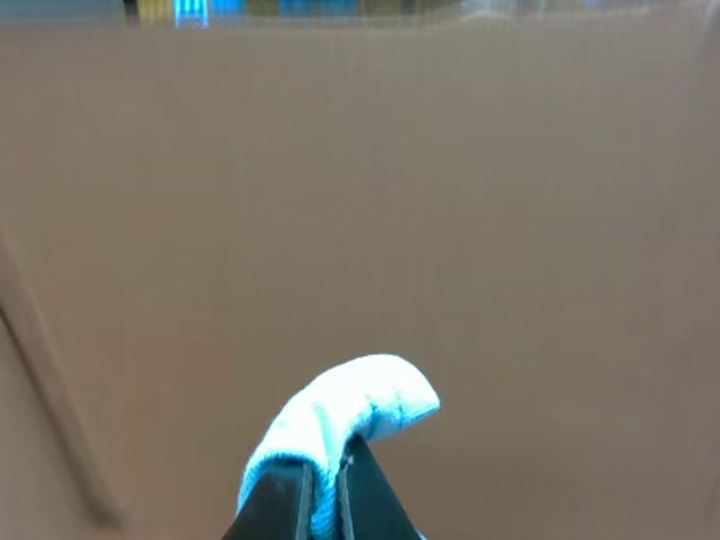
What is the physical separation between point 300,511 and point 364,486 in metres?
0.01

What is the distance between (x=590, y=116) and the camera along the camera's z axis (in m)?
0.44

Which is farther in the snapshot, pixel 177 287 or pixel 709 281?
pixel 177 287

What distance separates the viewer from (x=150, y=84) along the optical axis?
1.543 feet

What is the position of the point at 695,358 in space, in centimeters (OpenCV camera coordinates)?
(33.9, 9.0, 54.6)

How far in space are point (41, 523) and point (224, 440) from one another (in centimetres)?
34.2

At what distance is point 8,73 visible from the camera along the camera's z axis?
1.592ft

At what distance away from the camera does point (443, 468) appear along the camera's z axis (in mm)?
672

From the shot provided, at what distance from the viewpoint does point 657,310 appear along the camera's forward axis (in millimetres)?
523

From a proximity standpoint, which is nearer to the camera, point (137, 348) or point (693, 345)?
point (693, 345)

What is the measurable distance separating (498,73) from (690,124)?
15.9cm

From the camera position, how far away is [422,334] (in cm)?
57.0

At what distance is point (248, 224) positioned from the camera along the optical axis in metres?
0.53

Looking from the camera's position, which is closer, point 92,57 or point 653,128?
point 653,128

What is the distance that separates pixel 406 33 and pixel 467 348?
0.32m

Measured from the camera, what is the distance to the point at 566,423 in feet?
2.00

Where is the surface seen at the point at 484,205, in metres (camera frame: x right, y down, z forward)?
(0.113, -0.059, 0.487)

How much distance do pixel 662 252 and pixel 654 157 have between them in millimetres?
94

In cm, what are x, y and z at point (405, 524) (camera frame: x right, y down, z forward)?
(0.5, 3.0, 6.2)

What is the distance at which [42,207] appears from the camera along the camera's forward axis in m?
0.56

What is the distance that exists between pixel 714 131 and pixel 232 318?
0.49 metres

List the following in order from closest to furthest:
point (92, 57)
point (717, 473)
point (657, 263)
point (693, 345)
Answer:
point (92, 57) → point (657, 263) → point (693, 345) → point (717, 473)

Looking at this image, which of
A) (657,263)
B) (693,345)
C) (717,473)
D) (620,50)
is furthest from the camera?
(717,473)
